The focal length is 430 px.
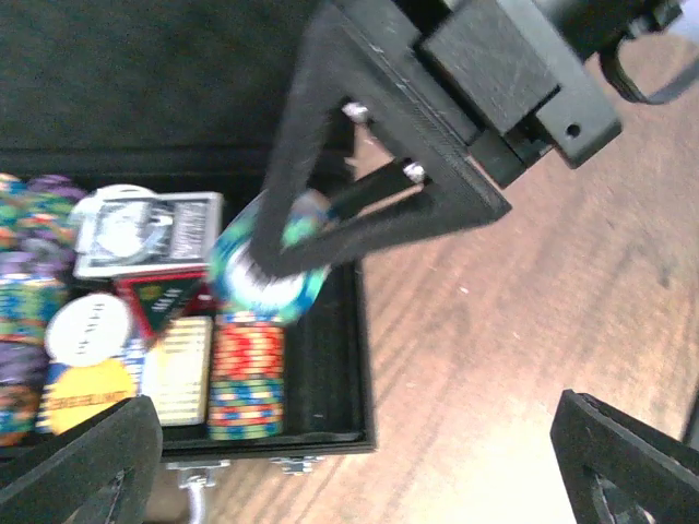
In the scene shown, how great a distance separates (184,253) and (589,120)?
265 mm

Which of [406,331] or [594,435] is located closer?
[594,435]

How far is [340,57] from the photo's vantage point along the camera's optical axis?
3.80 inches

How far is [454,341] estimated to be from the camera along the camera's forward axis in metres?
0.304

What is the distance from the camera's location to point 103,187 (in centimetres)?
31.2

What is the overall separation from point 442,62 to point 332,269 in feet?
0.763

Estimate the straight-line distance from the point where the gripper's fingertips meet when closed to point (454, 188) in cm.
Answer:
6.1

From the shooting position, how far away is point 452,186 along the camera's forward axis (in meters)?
0.108

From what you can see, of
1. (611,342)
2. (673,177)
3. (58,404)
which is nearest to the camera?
(58,404)

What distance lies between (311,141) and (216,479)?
0.231m

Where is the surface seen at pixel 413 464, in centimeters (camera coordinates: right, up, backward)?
(3.7, -12.5, -26.7)

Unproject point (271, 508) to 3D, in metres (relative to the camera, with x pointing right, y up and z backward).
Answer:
(-0.049, -0.144, -0.253)

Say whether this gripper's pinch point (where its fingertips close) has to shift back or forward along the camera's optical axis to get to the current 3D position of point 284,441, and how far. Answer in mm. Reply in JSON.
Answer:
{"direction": "forward", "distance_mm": 141}

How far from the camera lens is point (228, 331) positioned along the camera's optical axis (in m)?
0.257

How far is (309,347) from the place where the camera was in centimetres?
29.0

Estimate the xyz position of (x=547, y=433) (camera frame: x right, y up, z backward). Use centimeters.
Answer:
(12.7, -11.0, -27.8)

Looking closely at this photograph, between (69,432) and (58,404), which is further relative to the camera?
(58,404)

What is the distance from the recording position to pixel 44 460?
0.065 metres

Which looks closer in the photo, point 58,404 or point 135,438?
point 135,438

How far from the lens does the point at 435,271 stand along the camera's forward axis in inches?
12.89

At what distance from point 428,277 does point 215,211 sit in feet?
0.542

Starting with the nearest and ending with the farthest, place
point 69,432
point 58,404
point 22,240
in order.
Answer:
point 69,432
point 58,404
point 22,240

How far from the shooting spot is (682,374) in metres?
0.300

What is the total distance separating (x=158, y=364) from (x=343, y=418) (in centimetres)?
11.8

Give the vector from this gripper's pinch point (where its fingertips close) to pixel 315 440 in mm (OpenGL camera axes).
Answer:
(-22, -63, -144)

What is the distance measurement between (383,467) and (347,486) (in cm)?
2.5

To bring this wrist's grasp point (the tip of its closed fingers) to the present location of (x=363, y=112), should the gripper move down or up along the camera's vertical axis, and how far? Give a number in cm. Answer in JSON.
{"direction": "up", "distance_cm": 7.2}
